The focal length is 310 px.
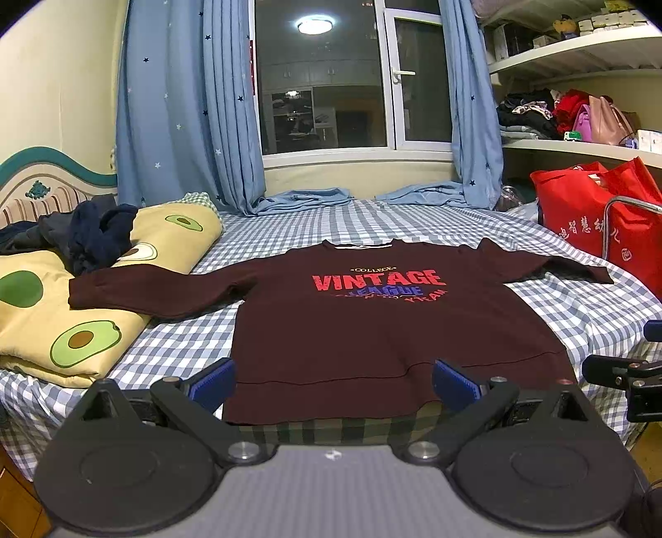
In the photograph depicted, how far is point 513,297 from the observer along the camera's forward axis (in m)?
0.517

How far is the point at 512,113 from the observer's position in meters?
1.258

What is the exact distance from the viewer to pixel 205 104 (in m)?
1.347

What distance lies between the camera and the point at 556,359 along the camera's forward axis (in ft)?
1.159

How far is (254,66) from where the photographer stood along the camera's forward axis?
1440 millimetres

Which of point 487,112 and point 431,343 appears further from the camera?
point 487,112

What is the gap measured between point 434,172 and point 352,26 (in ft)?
3.618

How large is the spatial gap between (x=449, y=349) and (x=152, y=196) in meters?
1.798

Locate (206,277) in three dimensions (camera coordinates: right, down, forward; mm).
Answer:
(-295, -23, 659)

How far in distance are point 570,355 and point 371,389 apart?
334 millimetres

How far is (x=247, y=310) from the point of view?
1.795 feet

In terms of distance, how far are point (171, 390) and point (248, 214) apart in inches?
61.33

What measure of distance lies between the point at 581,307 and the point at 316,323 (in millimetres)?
502

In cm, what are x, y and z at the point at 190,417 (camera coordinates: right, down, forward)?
(-3.8, 3.4, 6.9)

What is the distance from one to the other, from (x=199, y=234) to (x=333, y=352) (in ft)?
2.321

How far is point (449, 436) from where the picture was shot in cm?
6.4

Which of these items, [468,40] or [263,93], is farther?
[263,93]

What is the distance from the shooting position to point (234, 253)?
95.4cm

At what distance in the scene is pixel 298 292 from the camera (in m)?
0.608

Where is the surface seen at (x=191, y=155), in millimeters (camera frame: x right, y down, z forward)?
(-797, -730, 1453)

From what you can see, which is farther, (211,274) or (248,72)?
(248,72)

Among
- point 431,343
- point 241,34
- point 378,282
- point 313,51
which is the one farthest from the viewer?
point 313,51

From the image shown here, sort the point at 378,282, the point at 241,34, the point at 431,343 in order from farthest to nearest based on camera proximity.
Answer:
the point at 241,34 > the point at 378,282 > the point at 431,343
